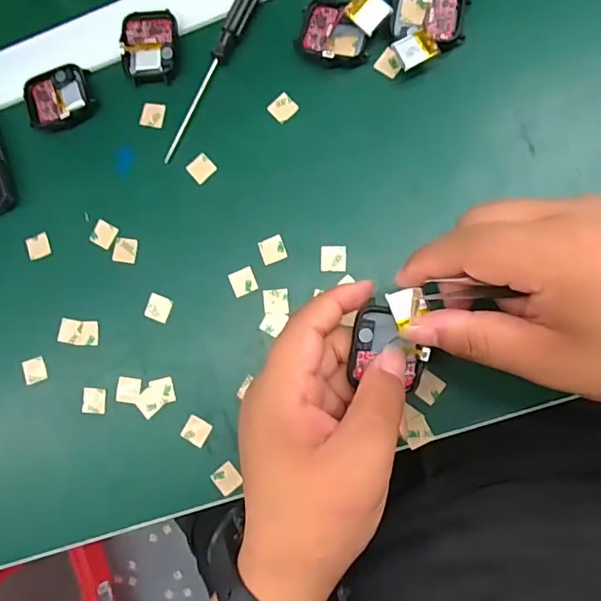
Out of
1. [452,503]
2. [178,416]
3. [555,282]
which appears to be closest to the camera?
[555,282]

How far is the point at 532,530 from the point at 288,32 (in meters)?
0.323

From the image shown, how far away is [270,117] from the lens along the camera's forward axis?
316 mm

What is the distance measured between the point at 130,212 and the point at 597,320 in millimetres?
272

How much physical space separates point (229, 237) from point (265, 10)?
0.497ft

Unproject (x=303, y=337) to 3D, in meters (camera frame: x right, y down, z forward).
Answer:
(0.001, 0.017, 0.232)

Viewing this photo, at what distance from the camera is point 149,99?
329 millimetres

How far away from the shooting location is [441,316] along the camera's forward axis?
0.224m

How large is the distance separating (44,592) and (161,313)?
102.8 cm

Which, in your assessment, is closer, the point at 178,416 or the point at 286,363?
the point at 286,363

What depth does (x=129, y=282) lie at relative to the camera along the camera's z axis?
0.317 metres

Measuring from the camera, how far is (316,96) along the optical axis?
1.025 ft

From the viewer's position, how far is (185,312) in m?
0.314

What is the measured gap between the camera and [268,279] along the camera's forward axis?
0.306 metres

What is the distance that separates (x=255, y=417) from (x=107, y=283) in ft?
0.495

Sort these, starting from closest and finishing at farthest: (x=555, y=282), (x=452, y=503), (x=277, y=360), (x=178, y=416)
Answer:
(x=555, y=282), (x=277, y=360), (x=452, y=503), (x=178, y=416)

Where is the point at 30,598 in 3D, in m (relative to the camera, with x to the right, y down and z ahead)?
(-0.547, 0.603, 0.994)

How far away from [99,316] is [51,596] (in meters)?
1.017

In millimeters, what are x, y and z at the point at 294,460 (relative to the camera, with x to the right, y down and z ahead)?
(-2, 71, 217)

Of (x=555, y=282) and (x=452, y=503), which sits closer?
(x=555, y=282)

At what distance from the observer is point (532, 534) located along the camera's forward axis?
247 mm

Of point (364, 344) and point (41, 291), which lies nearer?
point (364, 344)

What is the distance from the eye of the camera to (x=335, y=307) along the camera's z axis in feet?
0.799
